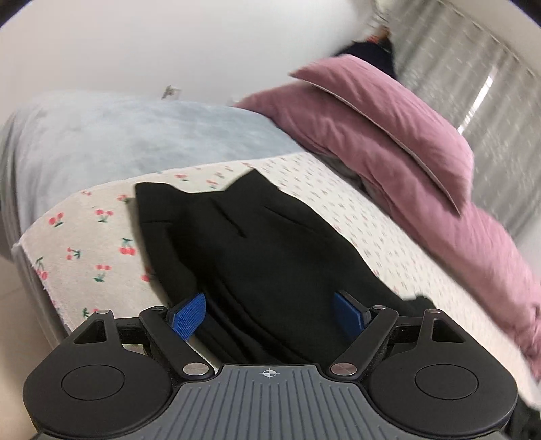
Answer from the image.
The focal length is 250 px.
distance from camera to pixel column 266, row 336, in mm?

164 mm.

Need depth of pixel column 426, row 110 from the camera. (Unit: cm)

63.5 cm.

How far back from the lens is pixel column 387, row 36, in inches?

70.1 in.

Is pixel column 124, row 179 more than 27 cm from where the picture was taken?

No.

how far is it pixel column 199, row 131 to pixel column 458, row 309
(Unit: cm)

68.8 cm.

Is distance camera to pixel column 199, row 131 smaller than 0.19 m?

No.

